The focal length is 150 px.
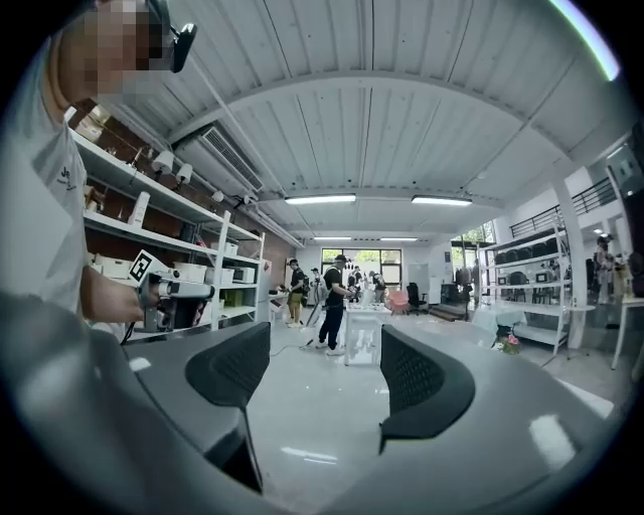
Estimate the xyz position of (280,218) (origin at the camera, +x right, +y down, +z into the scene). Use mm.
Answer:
(-1279, -1014, 4542)

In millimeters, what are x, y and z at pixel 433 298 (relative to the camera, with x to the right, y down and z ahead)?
(4437, 1865, 5068)

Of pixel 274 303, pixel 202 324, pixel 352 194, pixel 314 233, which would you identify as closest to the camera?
pixel 202 324

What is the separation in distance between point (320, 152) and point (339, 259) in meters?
1.70

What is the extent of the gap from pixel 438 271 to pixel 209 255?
7.15 metres

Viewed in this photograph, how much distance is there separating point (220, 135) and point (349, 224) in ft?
13.06

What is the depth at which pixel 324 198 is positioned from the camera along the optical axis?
2532 mm

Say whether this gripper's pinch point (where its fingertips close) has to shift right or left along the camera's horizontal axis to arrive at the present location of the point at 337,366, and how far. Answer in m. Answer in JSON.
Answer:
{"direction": "right", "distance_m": 0.238}

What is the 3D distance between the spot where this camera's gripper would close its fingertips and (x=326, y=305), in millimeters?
2420

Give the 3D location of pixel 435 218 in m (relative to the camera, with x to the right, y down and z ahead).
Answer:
(3.280, -0.942, 3.712)

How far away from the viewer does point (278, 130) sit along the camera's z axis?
5.169 feet

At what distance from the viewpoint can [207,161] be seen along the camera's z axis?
1.63m

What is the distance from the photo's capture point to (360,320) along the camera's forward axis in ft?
7.21

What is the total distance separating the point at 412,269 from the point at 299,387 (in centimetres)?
567.2

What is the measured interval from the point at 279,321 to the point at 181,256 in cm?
295.0

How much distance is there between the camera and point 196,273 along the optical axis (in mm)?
1442

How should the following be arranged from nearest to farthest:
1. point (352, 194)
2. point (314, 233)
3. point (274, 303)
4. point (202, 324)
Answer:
point (202, 324) → point (352, 194) → point (274, 303) → point (314, 233)

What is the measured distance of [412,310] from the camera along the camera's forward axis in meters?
5.03

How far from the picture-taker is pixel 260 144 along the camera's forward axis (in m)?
1.80

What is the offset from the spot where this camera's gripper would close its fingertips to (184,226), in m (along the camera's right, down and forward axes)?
(-1.482, -0.321, 1.197)

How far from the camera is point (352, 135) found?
162.4cm

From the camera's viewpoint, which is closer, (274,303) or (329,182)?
(329,182)

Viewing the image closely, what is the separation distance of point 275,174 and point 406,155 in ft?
7.10

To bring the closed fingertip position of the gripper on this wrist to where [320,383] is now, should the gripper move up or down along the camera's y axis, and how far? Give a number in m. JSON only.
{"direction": "down", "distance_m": 1.537}

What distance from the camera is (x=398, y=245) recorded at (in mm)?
5423

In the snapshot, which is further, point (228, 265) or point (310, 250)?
point (310, 250)
